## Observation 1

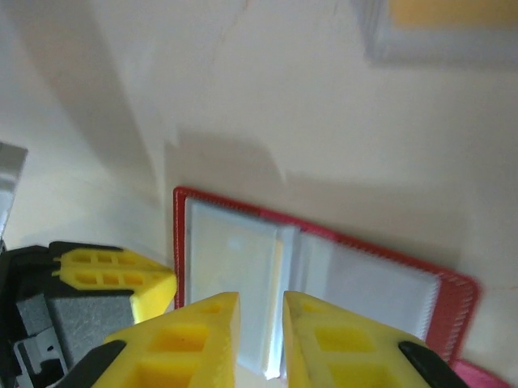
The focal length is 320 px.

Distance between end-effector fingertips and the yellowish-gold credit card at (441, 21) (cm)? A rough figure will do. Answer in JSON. {"value_cm": 11}
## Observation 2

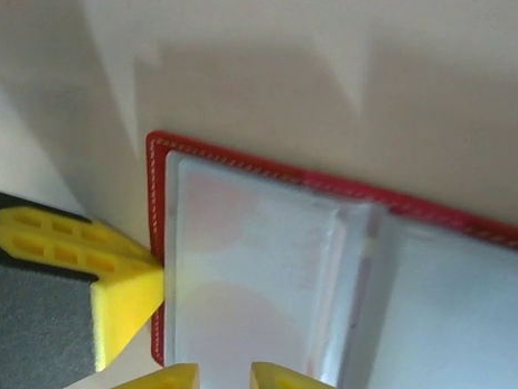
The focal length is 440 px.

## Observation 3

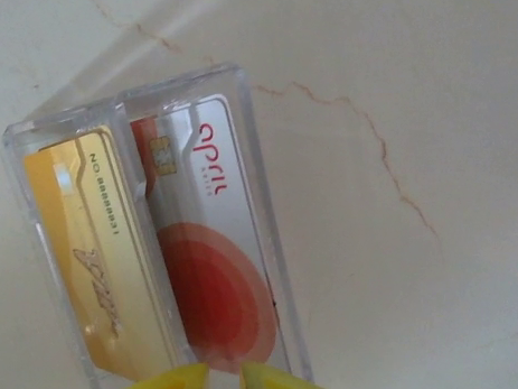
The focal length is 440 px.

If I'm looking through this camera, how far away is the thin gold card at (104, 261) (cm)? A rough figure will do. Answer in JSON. {"value_cm": 14}
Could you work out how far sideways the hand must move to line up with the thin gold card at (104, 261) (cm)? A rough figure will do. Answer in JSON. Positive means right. {"right_cm": -4}
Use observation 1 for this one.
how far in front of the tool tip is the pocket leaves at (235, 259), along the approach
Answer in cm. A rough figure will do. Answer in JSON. {"value_cm": 7}
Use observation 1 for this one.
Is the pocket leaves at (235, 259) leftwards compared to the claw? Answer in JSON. {"value": true}
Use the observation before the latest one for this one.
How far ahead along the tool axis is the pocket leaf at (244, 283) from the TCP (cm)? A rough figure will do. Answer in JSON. {"value_cm": 4}
